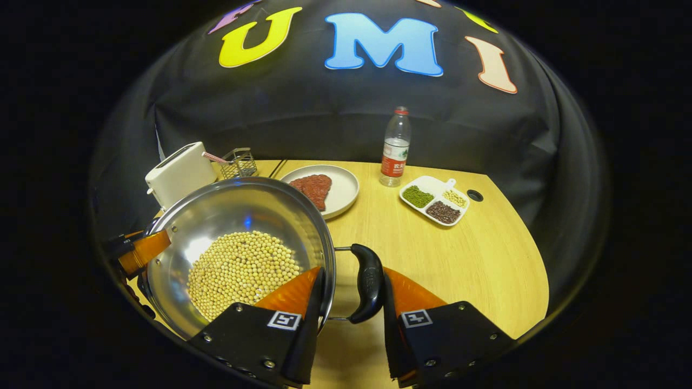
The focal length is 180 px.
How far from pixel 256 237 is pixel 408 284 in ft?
0.69

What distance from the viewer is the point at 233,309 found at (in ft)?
0.18

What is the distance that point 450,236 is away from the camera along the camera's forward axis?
0.29 m

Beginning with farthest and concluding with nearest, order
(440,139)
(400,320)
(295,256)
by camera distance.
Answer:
1. (440,139)
2. (295,256)
3. (400,320)

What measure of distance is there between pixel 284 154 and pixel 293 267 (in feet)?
1.57

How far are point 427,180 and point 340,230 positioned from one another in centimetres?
27.9

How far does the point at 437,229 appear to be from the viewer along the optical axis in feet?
1.03

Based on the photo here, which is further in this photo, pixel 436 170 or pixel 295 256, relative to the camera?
pixel 436 170

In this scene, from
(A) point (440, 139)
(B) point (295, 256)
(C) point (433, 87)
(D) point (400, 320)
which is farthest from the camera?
(A) point (440, 139)

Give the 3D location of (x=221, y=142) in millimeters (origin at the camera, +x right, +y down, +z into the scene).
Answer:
(-502, -256, 524)

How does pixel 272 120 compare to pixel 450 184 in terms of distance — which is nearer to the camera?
pixel 450 184

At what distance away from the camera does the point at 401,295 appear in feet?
0.29

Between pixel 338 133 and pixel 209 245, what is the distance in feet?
1.53

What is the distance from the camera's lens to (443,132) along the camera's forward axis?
1.404 ft

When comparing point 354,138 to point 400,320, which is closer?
point 400,320

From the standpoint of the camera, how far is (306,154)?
0.55 meters

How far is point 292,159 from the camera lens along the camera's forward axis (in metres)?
0.57

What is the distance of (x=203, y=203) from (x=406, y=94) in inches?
21.56

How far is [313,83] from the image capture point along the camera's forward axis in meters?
0.39

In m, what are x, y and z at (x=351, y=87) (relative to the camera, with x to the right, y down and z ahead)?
(0.012, -0.355, 0.392)

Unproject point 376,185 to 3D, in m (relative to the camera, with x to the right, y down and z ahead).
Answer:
(0.078, -0.040, 0.446)

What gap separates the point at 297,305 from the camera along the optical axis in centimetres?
7.8

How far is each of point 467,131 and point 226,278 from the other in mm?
683
